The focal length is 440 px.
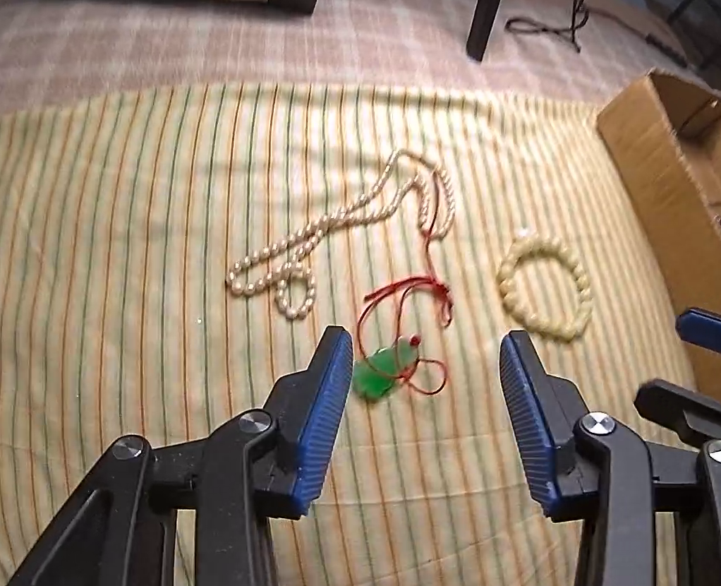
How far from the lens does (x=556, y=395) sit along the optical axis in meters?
0.087

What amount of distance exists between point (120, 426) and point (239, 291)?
77 millimetres

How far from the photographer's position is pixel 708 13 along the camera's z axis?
53.11 inches

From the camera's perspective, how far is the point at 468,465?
17.6 cm

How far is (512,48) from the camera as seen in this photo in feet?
0.959

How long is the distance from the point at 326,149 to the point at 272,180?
0.110ft

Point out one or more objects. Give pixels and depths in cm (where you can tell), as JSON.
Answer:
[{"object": "cardboard box", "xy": [655, 152], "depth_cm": 22.2}, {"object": "cable", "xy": [547, 30]}, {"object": "pearl necklace", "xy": [338, 221]}, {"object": "cream bead bracelet", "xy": [545, 289]}, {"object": "red cord", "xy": [441, 291]}]

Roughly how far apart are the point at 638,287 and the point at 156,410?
0.884 feet

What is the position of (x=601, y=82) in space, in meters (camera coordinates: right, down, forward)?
(0.214, -0.185, 0.312)

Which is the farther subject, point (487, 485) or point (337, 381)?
point (487, 485)

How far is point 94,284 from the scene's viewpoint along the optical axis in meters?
0.164

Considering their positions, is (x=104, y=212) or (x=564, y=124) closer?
(x=104, y=212)

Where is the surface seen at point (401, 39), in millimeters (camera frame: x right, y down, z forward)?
(24, -172, 261)

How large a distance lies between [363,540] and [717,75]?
2161 mm

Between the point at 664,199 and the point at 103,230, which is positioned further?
the point at 664,199

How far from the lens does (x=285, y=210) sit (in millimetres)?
196

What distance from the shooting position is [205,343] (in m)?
0.170

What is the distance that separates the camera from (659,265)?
244mm
